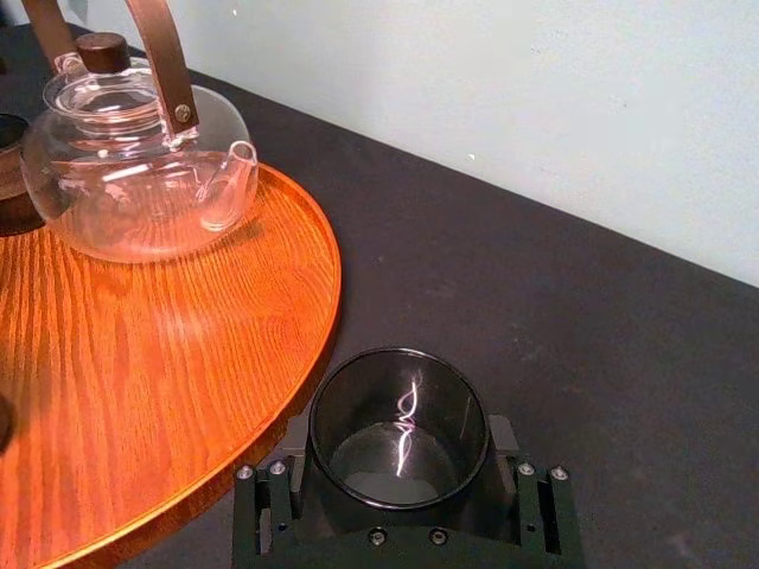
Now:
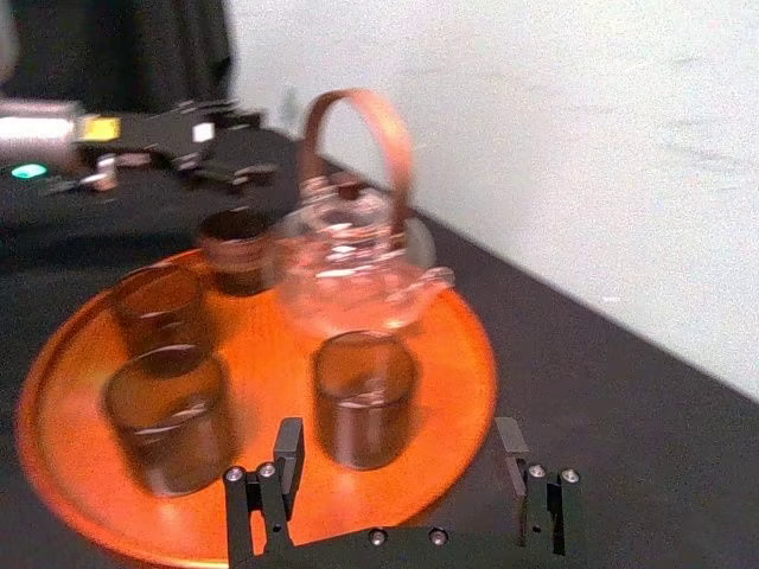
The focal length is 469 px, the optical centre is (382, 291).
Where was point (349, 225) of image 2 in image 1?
[119, 108]
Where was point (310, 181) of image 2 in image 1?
[58, 60]
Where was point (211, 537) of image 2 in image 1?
out of view
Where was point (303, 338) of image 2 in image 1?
[103, 268]
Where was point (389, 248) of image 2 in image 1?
[174, 129]
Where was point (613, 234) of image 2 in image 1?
[462, 77]
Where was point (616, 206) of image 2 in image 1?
[459, 42]
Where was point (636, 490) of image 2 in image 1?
[509, 355]
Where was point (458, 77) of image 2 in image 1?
out of view
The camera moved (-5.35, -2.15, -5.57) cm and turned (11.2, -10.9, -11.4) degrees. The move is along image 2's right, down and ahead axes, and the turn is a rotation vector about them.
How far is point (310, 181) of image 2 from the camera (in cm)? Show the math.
Same point in image 1: (58, 60)
Lens distortion: small
Corrected for the turn = (58, 60) rotated by (-11.2, 10.9, 11.4) degrees = (227, 139)
Parallax in x = 227 - 310 = -83 px
Pixels from centre = 227 - 382 = -155 px
Depth = (focal length * move right - pixels from centre * move ahead) / parallax = (469 * (-5.35) - (-155) * (-5.57)) / (-83) = (-2509.15 - 863.35) / (-83) = -3372.5 / (-83) = 40.6 cm
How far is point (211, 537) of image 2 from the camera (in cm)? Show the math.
Same point in image 1: out of view, so can't triangulate
Depth ≈ 24.9 cm
